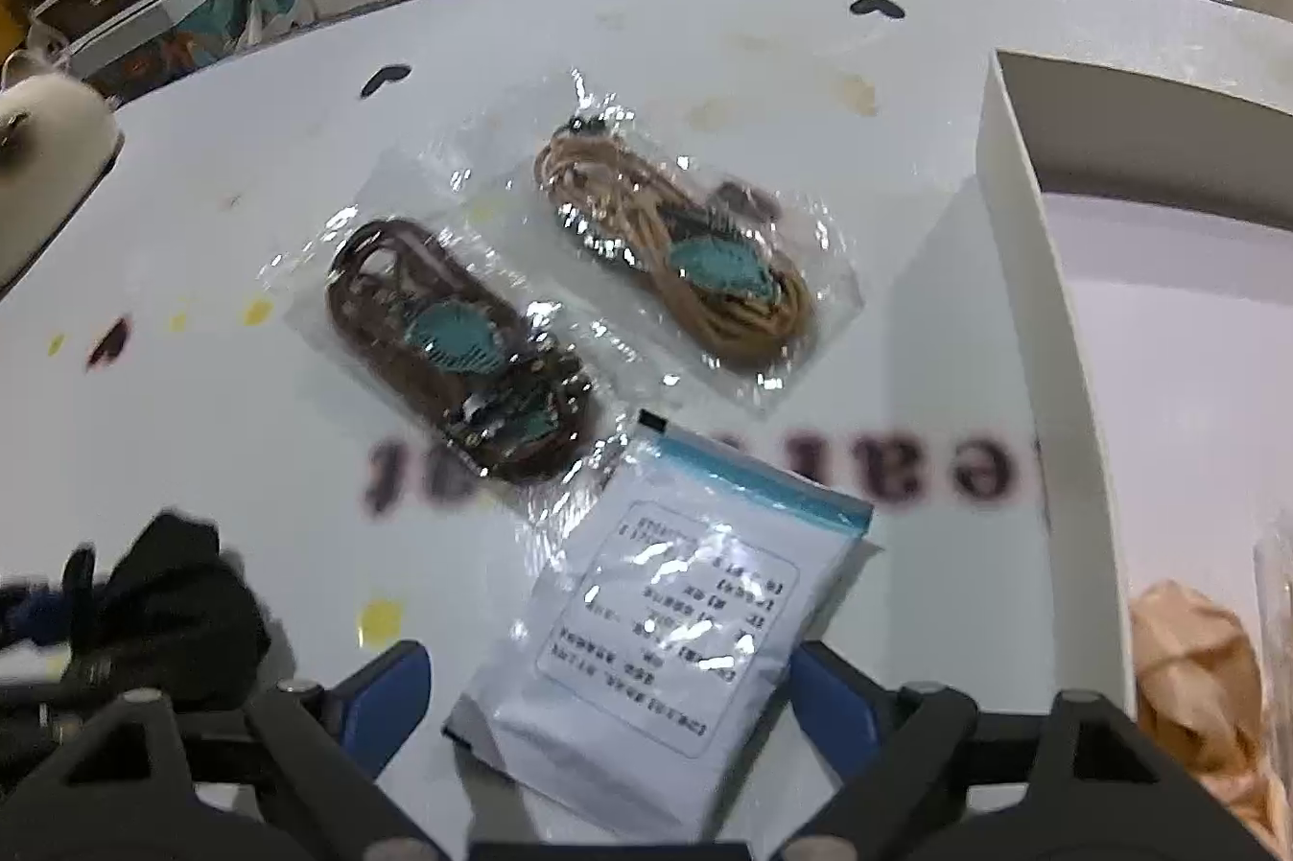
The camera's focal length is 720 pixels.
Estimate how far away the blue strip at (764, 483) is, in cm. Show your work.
Actual span ~ 6.0 cm
Opposite edges: (657, 440), (869, 525)
Apparent span = sqrt((869 - 657)**2 + (525 - 440)**2) = 228 px
Distance = focal length * actual span / apparent span = 720 * 6.0 / 228 = 18.9 cm
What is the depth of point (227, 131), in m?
0.350
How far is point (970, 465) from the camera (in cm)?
17.6
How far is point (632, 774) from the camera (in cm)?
15.2
